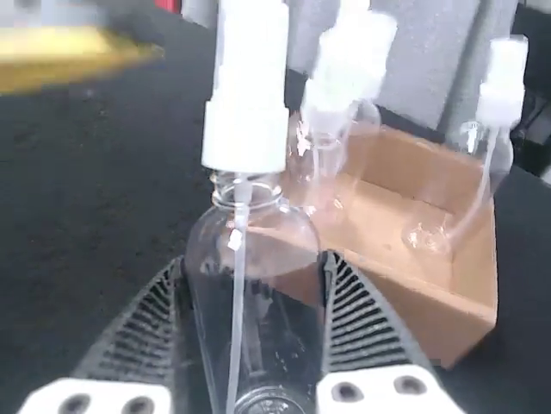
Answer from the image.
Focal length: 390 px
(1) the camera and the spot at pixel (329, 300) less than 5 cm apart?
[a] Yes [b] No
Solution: b
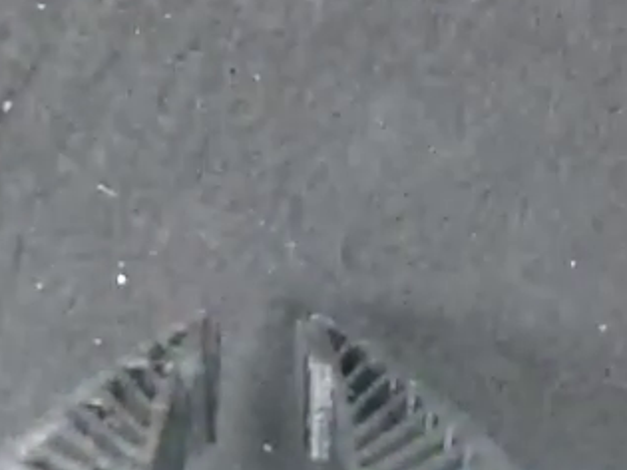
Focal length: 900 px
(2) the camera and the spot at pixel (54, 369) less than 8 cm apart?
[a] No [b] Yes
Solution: a
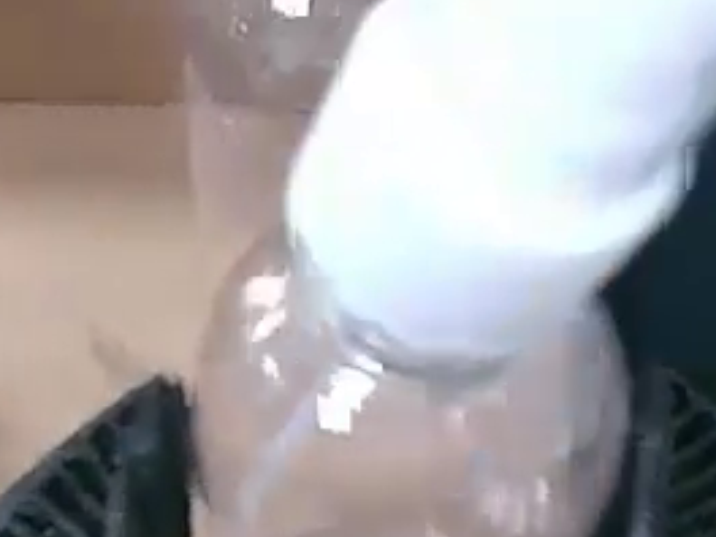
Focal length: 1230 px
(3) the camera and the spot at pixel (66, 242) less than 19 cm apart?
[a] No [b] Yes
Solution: a
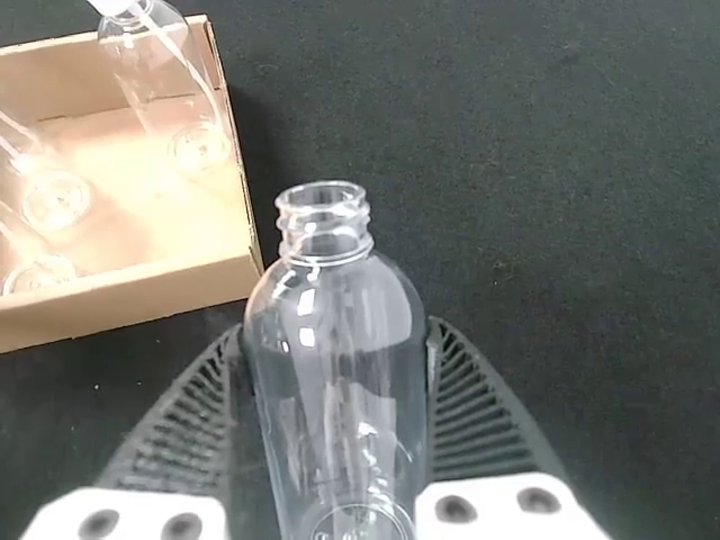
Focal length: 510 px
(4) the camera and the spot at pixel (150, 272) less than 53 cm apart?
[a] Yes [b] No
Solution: a
